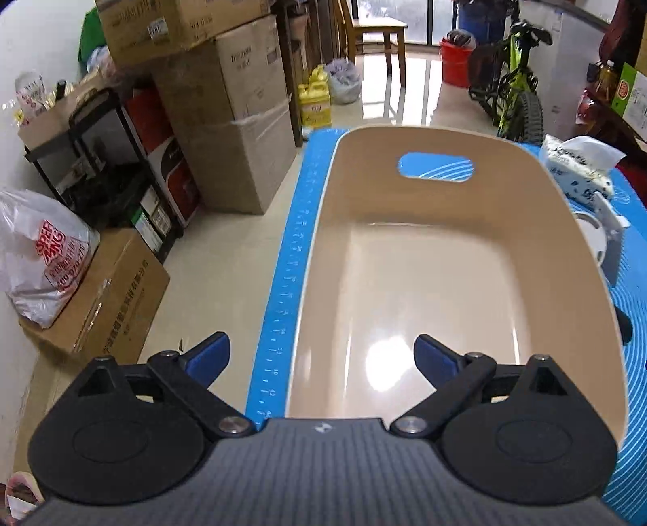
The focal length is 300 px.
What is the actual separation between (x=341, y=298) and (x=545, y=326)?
194 millimetres

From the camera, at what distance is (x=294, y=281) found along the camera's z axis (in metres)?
0.320

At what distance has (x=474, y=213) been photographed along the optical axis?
31.4 centimetres

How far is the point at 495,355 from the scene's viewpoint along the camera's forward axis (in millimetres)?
237

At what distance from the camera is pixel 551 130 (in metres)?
1.071

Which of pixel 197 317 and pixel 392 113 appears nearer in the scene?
pixel 197 317

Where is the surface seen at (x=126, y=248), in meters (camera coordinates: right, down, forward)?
(-0.547, -0.048, 0.701)

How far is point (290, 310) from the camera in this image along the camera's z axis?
0.980 feet

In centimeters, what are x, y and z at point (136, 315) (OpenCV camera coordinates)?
(-54.5, 14.3, 74.3)

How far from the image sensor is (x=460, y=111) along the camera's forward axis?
58.37 inches

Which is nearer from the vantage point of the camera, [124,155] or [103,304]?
[103,304]

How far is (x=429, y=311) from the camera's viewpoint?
273mm

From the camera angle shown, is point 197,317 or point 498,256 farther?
point 197,317

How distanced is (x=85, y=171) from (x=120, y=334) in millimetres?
535

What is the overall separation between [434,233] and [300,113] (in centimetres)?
111.1

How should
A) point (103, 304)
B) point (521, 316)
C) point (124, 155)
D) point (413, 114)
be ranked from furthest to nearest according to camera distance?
point (413, 114) → point (124, 155) → point (103, 304) → point (521, 316)

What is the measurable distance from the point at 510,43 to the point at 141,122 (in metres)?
1.397

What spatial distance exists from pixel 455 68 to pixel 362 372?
214.2 cm

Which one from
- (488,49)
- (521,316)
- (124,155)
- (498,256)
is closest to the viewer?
(521,316)

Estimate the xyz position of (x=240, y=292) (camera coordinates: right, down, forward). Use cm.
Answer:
(-24.9, 7.8, 86.9)

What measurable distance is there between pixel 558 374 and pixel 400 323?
20.2 centimetres

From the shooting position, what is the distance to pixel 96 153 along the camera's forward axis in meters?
0.753

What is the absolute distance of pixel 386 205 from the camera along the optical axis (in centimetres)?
33.0
